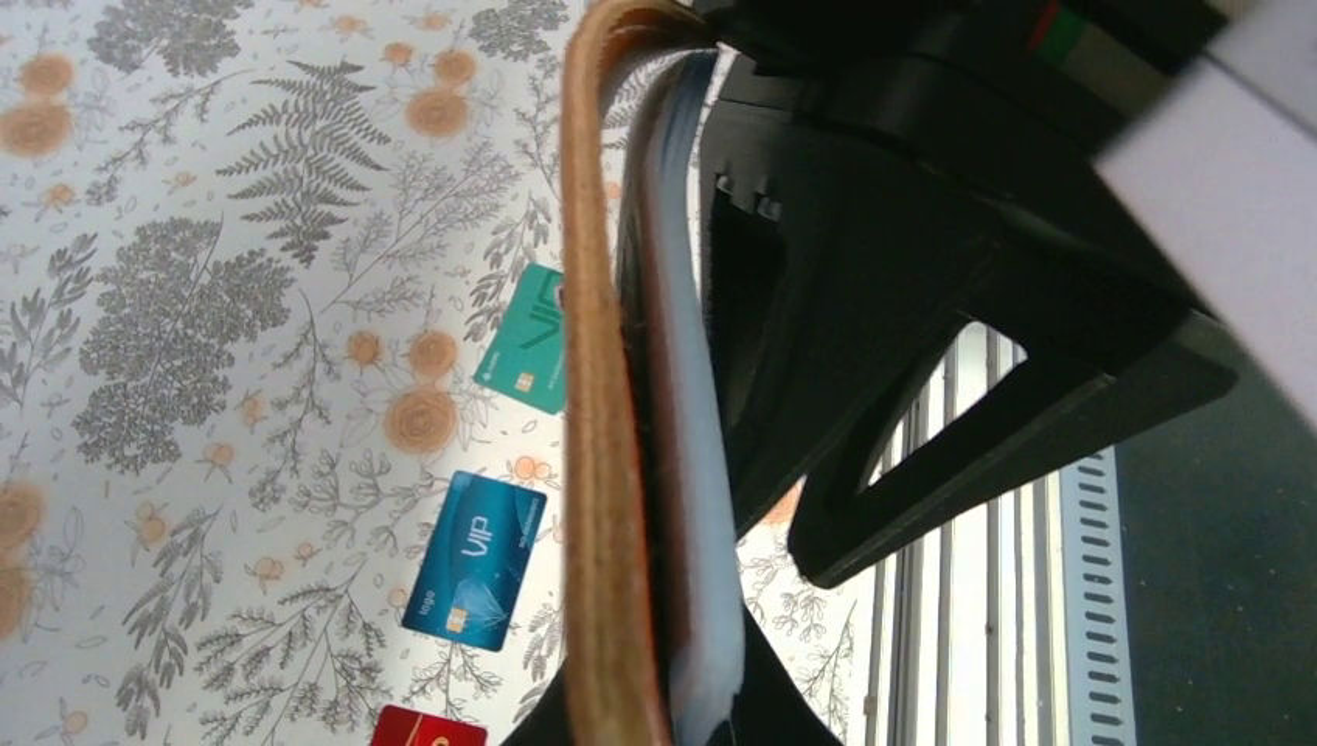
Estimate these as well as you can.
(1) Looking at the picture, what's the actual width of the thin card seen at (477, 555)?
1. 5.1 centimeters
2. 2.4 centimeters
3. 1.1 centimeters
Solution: 1
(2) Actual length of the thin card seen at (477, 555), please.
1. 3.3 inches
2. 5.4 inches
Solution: 1
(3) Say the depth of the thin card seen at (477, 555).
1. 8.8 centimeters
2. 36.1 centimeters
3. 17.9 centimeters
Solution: 2
